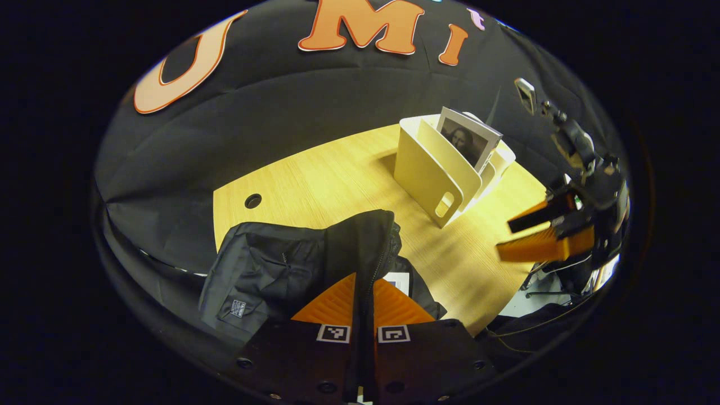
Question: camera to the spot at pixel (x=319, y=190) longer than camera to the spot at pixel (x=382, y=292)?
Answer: yes

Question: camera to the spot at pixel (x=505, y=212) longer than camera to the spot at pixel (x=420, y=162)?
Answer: yes

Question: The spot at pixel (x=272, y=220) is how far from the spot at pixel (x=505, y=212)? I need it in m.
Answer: About 0.731 meters, straight-line.

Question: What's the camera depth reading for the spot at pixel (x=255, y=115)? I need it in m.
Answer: Depth: 0.368 meters.

